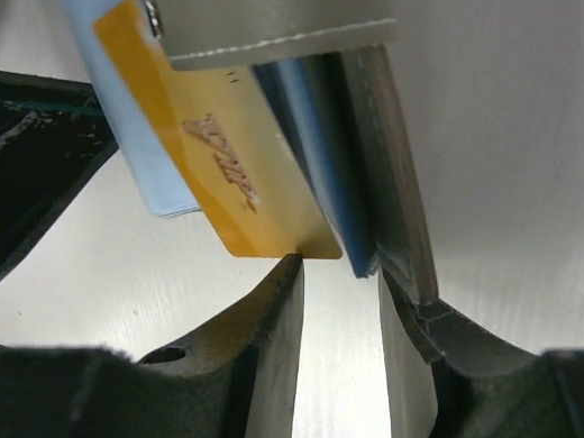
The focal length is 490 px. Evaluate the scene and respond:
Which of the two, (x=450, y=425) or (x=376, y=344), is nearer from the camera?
(x=450, y=425)

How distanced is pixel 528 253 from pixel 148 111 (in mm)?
117

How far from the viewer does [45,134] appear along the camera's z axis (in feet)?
0.49

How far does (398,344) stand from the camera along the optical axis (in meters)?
0.09

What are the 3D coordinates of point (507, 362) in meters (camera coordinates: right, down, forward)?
(0.031, 0.021, 0.067)

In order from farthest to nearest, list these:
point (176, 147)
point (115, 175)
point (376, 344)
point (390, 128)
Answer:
point (115, 175)
point (376, 344)
point (176, 147)
point (390, 128)

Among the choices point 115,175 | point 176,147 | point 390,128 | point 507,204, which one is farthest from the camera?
point 115,175

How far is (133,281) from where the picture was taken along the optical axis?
22.7 centimetres

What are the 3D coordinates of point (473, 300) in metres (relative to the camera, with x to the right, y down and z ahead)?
(0.056, 0.025, 0.144)

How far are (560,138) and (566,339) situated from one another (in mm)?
60

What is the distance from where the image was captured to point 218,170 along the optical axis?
145mm

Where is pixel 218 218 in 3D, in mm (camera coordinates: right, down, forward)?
(-23, 0, 158)

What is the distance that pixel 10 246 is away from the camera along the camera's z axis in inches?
5.47

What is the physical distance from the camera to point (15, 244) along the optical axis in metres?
0.14

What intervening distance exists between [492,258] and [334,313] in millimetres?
62

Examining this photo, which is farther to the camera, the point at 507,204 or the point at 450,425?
the point at 507,204

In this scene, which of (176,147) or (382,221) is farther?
(176,147)

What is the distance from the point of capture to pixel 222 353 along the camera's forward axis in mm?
77

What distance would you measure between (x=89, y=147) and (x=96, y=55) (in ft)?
0.09

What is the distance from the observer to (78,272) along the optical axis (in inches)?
9.69

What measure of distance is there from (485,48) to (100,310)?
0.700 ft

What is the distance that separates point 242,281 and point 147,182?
53mm

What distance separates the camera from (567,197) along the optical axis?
119 mm
